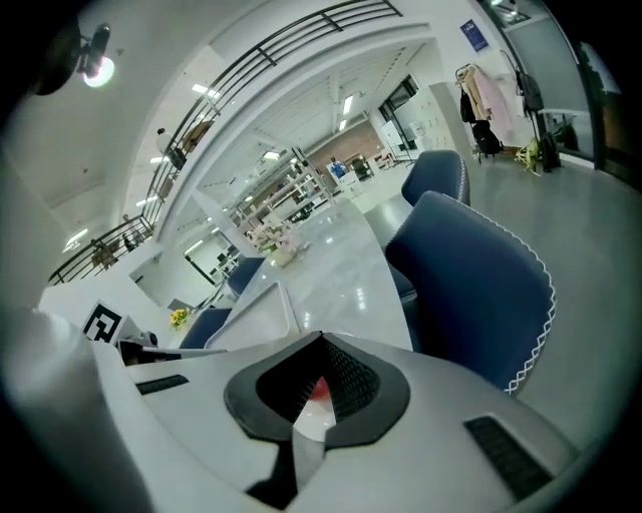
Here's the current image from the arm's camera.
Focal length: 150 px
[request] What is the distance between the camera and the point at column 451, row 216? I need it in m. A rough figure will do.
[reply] 0.17
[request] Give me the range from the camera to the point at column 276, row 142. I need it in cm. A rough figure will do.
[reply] 332
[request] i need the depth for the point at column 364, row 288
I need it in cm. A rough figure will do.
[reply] 28
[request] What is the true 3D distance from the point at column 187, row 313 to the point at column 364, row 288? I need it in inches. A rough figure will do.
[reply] 55
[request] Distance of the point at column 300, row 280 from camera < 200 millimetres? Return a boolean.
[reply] False
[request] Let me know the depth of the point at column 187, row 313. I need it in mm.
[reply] 939
